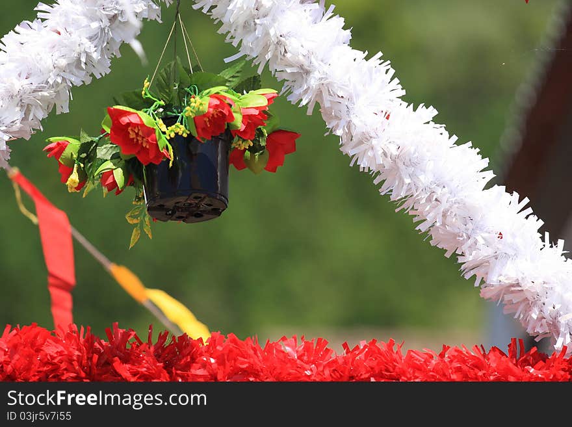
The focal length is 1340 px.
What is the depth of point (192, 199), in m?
1.813
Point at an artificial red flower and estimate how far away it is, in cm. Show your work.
Position in the image: (135, 136)
Edges: (108, 108), (160, 162)
Size in the image = √((160 - 108)² + (162 - 108)²) = 75 px
Real size ≈ 9.8 cm
Distance from the camera = focal length · real size / size in the image = 1340 · 9.8 / 75 = 175.1 cm
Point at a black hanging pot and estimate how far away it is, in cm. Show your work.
Position in the image: (190, 180)
Edges: (158, 219), (229, 130)
Size in the image = √((229 - 158)² + (219 - 130)²) = 114 px
Real size ≈ 15.2 cm
Distance from the camera = focal length · real size / size in the image = 1340 · 15.2 / 114 = 178.7 cm
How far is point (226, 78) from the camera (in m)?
1.860
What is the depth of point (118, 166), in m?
1.827
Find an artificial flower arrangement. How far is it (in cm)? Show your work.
Position in the image: (177, 145)
Edges: (62, 180), (274, 116)
Size in the image = √((274 - 62)² + (180 - 116)²) = 221 px
Real size ≈ 30.2 cm
Distance from the camera = focal length · real size / size in the image = 1340 · 30.2 / 221 = 183.1 cm
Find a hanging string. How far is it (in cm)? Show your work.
Position in the image: (163, 52)
Edges: (149, 85), (175, 21)
Size in the image = √((175 - 149)² + (85 - 21)²) = 69 px
Real size ≈ 9.6 cm
Distance from the camera = focal length · real size / size in the image = 1340 · 9.6 / 69 = 186.4 cm
